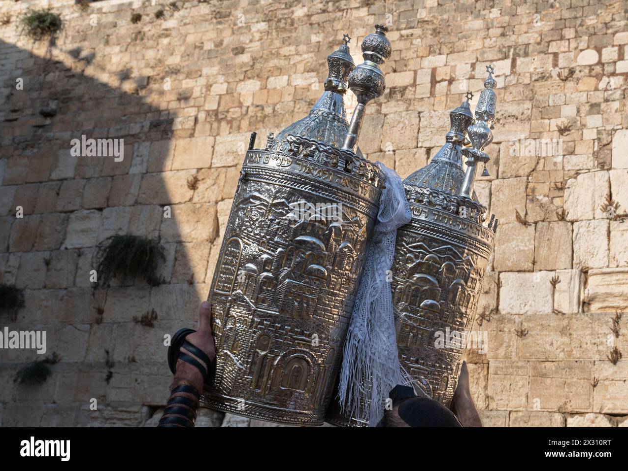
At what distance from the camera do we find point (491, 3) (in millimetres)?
6977

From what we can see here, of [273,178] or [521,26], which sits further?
[521,26]

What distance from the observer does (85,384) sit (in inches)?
298

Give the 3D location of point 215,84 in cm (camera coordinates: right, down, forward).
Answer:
(-109, -168, 810)

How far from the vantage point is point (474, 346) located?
6005 mm

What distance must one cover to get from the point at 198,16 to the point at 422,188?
6412 mm

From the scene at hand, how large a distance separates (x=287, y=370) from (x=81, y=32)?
792 centimetres

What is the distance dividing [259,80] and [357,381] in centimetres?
579

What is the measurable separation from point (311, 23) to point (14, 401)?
17.0ft

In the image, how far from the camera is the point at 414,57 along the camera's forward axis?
7185mm

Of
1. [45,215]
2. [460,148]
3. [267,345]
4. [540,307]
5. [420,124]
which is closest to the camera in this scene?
[267,345]

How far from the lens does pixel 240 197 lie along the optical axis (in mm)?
2594

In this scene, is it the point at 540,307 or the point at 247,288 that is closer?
the point at 247,288

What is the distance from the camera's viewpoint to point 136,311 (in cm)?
757

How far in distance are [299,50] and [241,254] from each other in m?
5.72

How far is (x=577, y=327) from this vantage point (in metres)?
5.69

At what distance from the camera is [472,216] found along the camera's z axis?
283 cm

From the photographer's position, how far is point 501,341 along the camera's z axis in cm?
593

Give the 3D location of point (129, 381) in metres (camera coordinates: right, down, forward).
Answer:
(-1.86, 1.46, 7.35)

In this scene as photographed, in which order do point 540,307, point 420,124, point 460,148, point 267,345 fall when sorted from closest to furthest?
point 267,345 < point 460,148 < point 540,307 < point 420,124

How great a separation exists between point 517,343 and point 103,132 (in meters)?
5.34

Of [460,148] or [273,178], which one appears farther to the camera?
[460,148]

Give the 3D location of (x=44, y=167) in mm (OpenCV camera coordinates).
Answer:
(-3218, -815, 8726)
